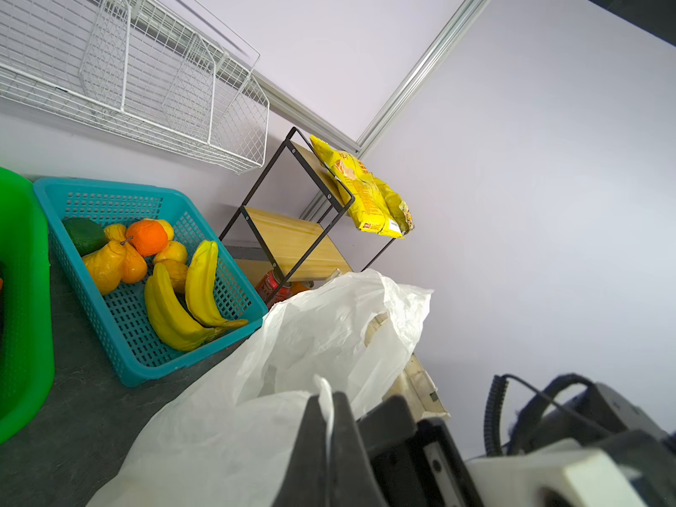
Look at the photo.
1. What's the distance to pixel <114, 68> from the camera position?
39.7 centimetres
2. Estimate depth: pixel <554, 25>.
68.6 centimetres
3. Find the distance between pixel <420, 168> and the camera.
82.6 centimetres
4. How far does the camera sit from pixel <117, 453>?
34.9 centimetres
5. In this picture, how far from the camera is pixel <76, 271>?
35.3 centimetres
